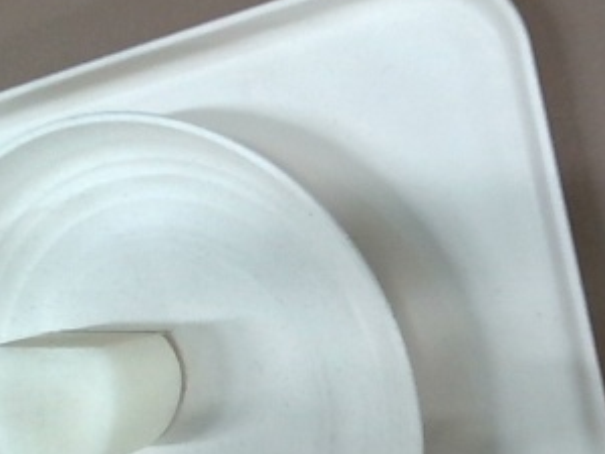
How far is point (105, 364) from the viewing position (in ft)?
0.836

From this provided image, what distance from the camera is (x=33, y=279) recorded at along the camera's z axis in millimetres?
300

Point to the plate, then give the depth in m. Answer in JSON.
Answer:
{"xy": [277, 333], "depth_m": 0.263}

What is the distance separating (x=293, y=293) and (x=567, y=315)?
0.291 feet

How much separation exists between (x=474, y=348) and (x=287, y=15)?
0.391ft

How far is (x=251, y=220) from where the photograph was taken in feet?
0.866

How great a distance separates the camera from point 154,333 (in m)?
0.282

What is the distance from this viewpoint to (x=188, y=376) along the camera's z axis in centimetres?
28.0

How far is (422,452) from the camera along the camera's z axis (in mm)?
244

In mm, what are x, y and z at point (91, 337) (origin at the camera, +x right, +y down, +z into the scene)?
(-71, 38, 279)

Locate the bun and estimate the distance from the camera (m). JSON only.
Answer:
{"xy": [75, 398], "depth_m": 0.253}

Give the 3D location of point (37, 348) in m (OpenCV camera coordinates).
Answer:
(-0.082, 0.038, 0.260)

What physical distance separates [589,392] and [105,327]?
170mm

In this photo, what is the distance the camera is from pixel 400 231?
0.242m

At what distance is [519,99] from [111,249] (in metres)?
0.153

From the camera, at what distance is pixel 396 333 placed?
0.803ft

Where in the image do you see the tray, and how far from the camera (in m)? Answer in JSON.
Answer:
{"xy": [458, 111], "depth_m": 0.230}

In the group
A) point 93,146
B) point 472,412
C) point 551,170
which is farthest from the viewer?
point 93,146

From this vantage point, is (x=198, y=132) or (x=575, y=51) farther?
(x=198, y=132)

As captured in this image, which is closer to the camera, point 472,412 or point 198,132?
point 472,412
